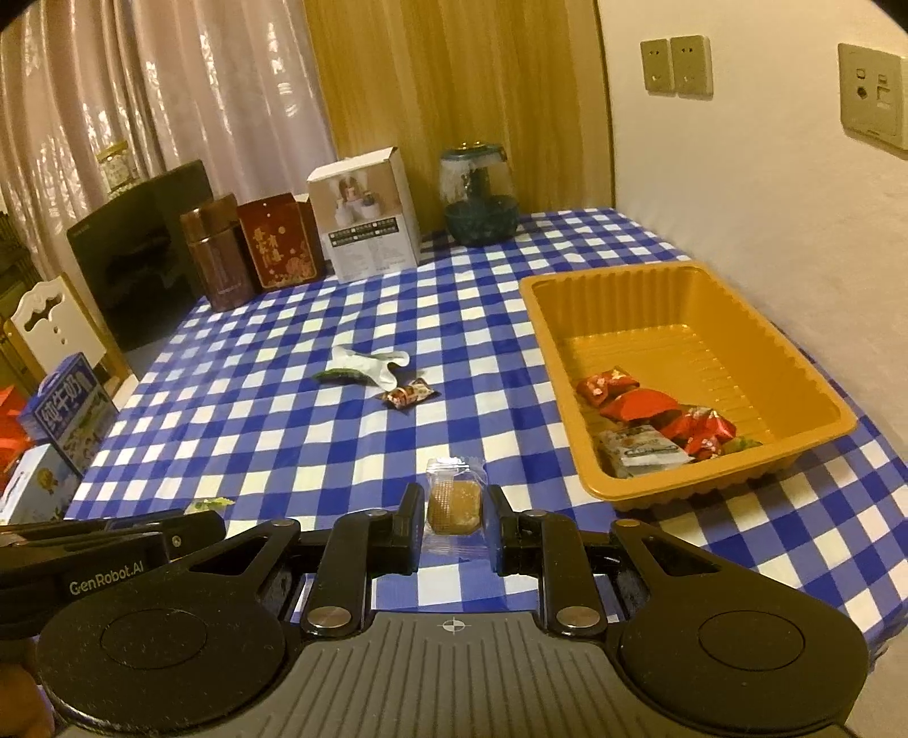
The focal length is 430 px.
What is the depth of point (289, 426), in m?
0.41
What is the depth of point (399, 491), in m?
0.32
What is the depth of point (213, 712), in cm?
3.4
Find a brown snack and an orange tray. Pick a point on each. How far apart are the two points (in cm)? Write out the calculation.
Brown snack: pixel (452, 514), depth ≈ 13.3 cm
Orange tray: pixel (669, 324), depth ≈ 42.0 cm
Gap in the image plane ≈ 26.5 cm
Depth gap = 42.0 - 13.3 = 28.7 cm
Straight-line distance = √(gap in the image plane² + depth gap²) = √(26.5² + 28.7²) = 39.1 cm
